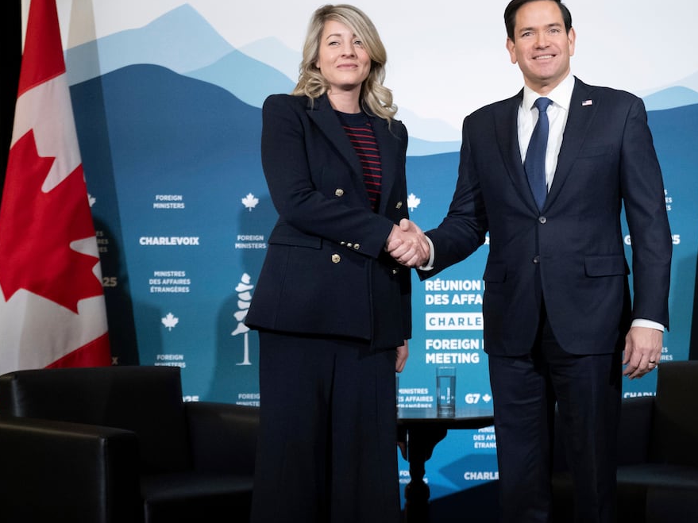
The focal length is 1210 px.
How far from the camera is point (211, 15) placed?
5.00m

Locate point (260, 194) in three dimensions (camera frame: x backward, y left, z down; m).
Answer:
(-4.97, 0.36, -0.27)

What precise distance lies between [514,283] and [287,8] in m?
2.30

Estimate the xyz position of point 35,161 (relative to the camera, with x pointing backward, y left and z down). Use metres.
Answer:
(-4.74, 1.21, -0.38)

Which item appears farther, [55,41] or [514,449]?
[55,41]

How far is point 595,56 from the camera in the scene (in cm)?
494

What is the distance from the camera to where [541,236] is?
303 cm

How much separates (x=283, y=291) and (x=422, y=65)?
2233mm

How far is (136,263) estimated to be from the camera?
195 inches

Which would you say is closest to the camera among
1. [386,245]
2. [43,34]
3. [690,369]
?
[386,245]

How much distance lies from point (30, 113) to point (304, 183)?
2.12m

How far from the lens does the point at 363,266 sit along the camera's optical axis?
3.02 metres

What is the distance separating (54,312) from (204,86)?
110 centimetres

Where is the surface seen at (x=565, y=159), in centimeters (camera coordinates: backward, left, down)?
(-305, -55, -26)

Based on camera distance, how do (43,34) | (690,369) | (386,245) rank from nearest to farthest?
(386,245)
(690,369)
(43,34)

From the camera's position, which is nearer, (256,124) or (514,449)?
(514,449)

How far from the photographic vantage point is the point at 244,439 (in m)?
3.72

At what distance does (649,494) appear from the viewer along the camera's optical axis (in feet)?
10.9

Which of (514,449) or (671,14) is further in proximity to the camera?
(671,14)

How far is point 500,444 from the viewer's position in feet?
10.2

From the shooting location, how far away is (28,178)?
15.5 feet

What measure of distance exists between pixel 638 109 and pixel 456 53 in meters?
2.00

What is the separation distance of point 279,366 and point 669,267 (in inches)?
39.3
